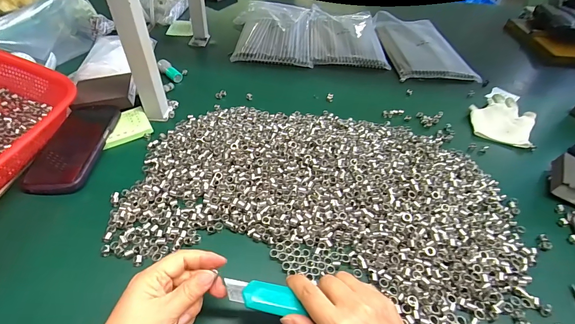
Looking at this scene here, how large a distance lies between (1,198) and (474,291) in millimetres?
588

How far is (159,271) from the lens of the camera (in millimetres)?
269

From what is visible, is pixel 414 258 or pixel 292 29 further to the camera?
pixel 292 29

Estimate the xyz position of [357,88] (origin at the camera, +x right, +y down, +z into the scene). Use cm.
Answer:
(15.1, -15.7, 65.0)

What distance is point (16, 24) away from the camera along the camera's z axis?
64.9 cm

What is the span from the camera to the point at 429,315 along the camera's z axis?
31.1 centimetres

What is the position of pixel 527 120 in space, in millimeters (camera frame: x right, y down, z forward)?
(458, -79, 577)

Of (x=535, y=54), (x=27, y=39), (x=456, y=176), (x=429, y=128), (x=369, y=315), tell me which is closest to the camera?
(x=369, y=315)

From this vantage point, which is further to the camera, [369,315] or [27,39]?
[27,39]

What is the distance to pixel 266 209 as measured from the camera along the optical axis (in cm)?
38.5

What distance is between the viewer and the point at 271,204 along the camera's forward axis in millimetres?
389

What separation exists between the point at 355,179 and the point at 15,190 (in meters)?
0.461

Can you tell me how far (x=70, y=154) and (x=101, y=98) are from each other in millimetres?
116

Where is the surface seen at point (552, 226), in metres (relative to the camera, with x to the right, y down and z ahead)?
(0.370, 0.089, 0.422)

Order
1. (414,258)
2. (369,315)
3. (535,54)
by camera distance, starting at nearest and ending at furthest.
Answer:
(369,315)
(414,258)
(535,54)

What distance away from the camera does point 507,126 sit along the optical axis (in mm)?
562

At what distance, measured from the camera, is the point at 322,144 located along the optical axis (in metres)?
0.453

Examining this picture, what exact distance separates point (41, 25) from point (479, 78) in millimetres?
977

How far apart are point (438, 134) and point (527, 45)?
0.639 metres

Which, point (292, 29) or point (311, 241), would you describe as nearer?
point (311, 241)

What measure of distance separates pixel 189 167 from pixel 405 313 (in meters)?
0.322

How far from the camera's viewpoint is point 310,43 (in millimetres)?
759

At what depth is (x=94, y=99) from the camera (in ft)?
1.698
